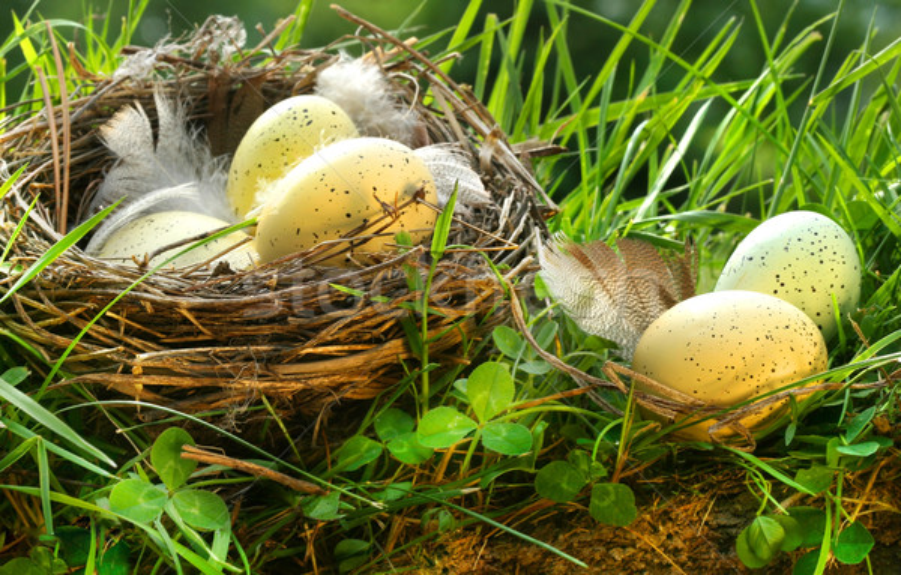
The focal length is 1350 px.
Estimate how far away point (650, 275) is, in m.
0.293
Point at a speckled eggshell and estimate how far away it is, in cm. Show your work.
Location: (730, 352)
Endpoints: (632, 361), (825, 343)
Apparent size = √((825 − 632)² + (361 − 343)²) = 194 px
True size ≈ 3.8 cm
Distance = focal length × true size ÷ apparent size = 1350 × 3.8 ÷ 194 = 26.4 cm
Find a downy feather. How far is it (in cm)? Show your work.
Location: (158, 168)
Endpoints: (98, 188), (219, 158)
Apparent size = √((219 − 98)² + (188 − 158)²) = 125 px
True size ≈ 3.1 cm
Distance = focal length × true size ÷ apparent size = 1350 × 3.1 ÷ 125 = 33.5 cm
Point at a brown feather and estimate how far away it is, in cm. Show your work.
Location: (616, 285)
Endpoints: (544, 279), (694, 290)
Apparent size = √((694 − 544)² + (290 − 279)²) = 150 px
True size ≈ 3.2 cm
Distance = focal length × true size ÷ apparent size = 1350 × 3.2 ÷ 150 = 28.8 cm
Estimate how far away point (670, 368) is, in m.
0.268
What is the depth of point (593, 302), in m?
0.283
